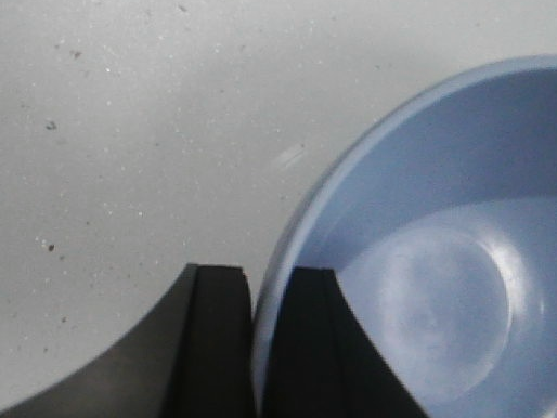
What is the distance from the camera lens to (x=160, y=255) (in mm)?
167

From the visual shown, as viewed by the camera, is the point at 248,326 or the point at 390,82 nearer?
the point at 248,326

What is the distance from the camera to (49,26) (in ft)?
0.520

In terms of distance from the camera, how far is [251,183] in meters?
0.169

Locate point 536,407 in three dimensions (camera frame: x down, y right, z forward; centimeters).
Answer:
(6.0, 7.8, 16.7)

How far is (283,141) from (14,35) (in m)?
0.088

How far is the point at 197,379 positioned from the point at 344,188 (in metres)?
0.074

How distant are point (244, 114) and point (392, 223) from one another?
57mm

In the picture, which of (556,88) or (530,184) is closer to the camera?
(556,88)

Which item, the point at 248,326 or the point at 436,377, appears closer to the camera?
the point at 248,326

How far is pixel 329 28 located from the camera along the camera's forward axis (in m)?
0.171

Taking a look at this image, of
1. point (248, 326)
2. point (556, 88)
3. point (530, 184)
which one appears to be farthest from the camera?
point (530, 184)

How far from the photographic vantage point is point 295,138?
0.171 m

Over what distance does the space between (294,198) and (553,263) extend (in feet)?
0.266

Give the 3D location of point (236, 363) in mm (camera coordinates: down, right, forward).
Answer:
(24, -6, 83)

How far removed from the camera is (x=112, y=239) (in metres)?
0.164

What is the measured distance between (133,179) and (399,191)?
8.0cm

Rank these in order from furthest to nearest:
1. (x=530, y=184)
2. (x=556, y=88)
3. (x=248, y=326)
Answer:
(x=530, y=184)
(x=556, y=88)
(x=248, y=326)

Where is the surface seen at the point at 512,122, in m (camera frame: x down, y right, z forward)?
(-0.022, 0.059, 0.136)

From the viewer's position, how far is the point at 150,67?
163mm

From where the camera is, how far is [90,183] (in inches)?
6.39

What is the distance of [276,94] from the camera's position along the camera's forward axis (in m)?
0.169

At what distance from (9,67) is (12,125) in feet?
0.057
